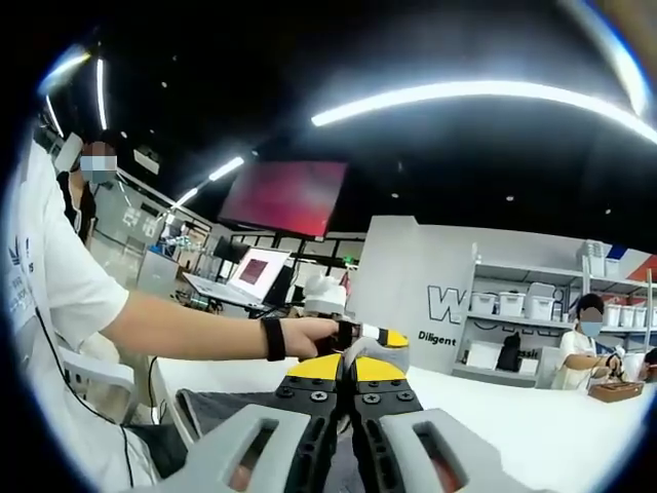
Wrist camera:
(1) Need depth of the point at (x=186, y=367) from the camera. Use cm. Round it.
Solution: 29
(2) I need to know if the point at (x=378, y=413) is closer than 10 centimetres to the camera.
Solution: Yep.
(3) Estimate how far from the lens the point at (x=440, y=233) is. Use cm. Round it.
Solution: 295
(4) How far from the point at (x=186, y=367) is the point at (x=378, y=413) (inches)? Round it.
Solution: 16
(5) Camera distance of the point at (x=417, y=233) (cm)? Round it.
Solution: 311
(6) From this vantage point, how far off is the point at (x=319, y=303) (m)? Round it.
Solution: 0.37
